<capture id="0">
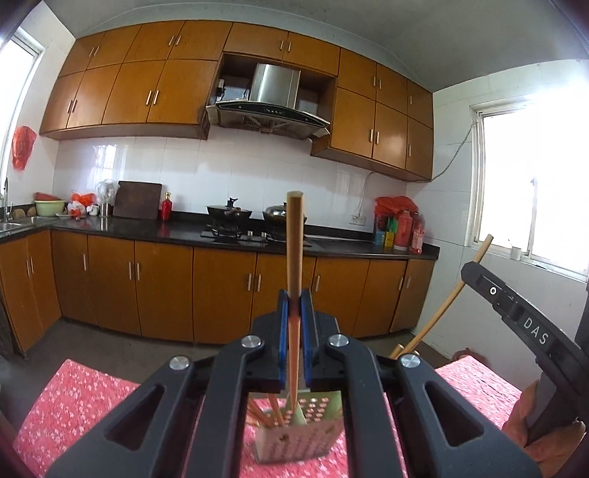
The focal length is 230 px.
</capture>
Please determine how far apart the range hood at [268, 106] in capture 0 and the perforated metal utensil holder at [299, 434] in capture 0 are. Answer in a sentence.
That's roughly 1.56 m.

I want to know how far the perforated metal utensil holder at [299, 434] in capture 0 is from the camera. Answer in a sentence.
It's about 0.23 m away.

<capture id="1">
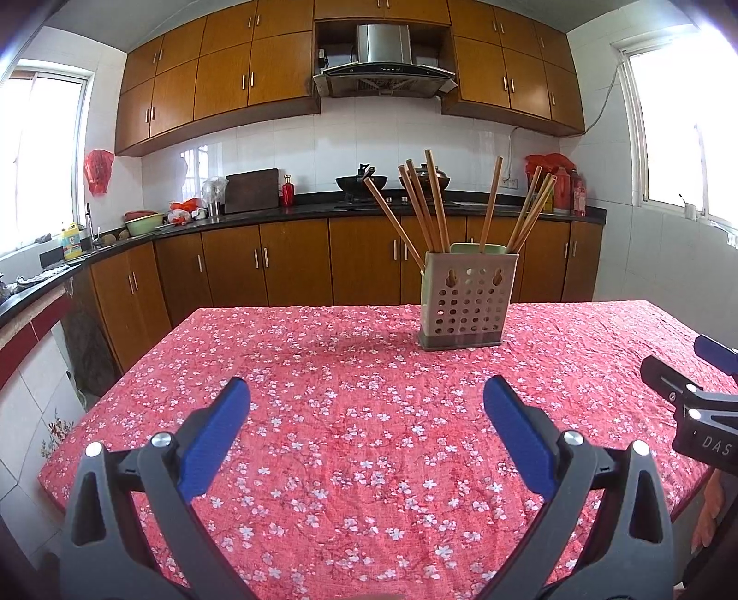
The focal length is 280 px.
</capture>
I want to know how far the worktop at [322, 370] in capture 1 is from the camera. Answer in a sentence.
It's 0.36 m away.

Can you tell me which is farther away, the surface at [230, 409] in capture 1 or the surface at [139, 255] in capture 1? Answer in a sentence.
The surface at [139, 255] in capture 1 sits farther back.

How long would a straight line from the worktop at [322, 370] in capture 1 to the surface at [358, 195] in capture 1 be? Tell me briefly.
~1.46 m

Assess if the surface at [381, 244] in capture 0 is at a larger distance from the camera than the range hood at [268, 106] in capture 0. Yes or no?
yes

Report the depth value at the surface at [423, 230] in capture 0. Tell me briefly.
Roughly 1.81 m.

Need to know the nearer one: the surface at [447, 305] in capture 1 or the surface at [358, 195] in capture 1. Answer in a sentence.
The surface at [447, 305] in capture 1 is the nearer one.

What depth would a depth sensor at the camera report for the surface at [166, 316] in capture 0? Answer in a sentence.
It's roughly 1.27 m from the lens.

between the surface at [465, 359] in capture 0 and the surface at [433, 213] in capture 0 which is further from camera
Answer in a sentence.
It's the surface at [433, 213] in capture 0.

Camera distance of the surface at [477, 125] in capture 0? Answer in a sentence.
The camera is 1.38 m from the surface at [477, 125] in capture 0.

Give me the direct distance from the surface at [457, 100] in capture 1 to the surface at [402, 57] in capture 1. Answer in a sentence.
The distance is about 0.46 m.

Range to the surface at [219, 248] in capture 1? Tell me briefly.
1.44 m from the camera.

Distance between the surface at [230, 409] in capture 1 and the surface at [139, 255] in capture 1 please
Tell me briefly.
Looks like 1.77 m.

